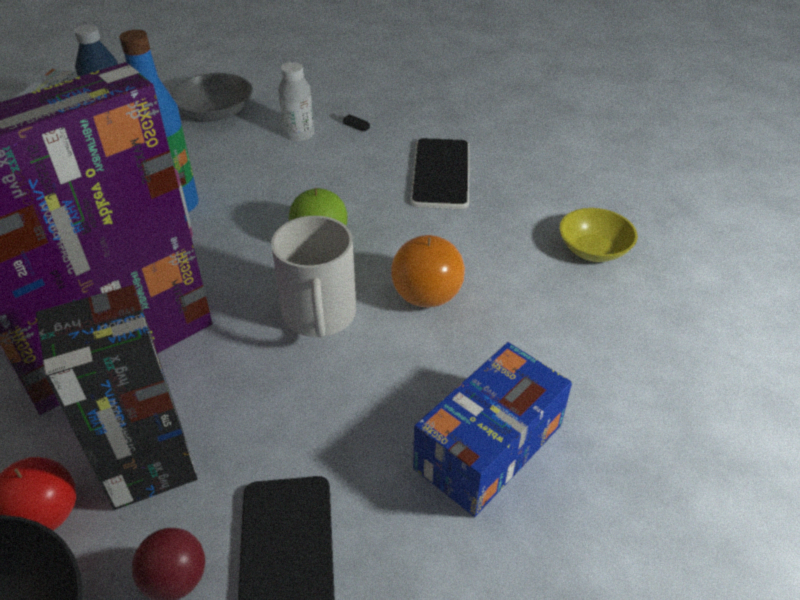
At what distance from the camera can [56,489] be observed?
0.622 meters

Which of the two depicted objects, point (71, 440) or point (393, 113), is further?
point (393, 113)

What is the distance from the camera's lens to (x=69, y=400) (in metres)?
0.558

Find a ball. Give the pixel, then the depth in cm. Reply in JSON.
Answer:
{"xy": [168, 564], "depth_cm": 57.2}

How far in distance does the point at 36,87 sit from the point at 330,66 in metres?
0.460

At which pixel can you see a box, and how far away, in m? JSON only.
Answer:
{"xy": [490, 427], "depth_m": 0.646}

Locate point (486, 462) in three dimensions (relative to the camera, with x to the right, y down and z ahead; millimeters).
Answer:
(72, 135, 620)

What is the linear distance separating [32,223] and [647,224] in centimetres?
71.3

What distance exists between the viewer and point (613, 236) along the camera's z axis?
93.0 centimetres

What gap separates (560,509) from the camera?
0.666 meters

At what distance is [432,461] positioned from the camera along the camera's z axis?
25.98 inches

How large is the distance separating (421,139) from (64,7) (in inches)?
32.83

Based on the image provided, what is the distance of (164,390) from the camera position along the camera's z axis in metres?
0.594

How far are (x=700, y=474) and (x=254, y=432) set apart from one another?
1.391 ft

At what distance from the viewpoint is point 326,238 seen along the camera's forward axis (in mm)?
822

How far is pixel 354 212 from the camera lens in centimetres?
97.7

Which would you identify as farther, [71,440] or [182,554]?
[71,440]

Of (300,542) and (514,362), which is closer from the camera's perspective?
(300,542)

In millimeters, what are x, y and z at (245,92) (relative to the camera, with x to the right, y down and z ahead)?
(-242, -324, 1164)
